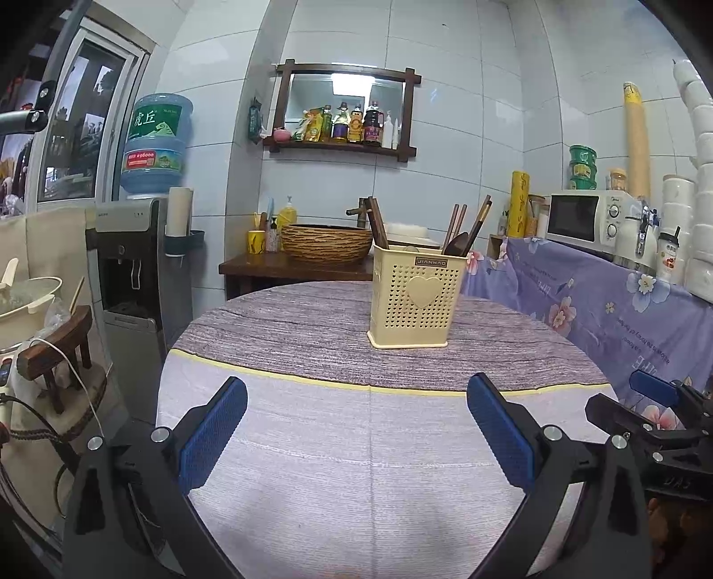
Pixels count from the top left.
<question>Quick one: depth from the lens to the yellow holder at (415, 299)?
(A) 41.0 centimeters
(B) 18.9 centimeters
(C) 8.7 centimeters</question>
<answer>A</answer>
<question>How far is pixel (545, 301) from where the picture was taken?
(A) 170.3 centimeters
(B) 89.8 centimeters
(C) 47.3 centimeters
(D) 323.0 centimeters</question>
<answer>B</answer>
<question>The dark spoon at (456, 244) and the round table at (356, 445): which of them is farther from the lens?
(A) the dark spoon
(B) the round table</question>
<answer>A</answer>
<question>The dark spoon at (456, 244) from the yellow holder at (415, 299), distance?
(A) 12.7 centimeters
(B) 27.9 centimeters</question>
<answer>A</answer>
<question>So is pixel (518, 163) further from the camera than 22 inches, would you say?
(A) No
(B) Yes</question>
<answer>B</answer>
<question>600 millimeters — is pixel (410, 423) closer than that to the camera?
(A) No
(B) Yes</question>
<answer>B</answer>
